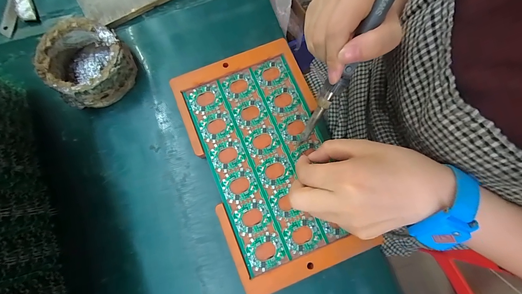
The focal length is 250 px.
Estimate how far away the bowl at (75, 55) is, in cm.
26.7
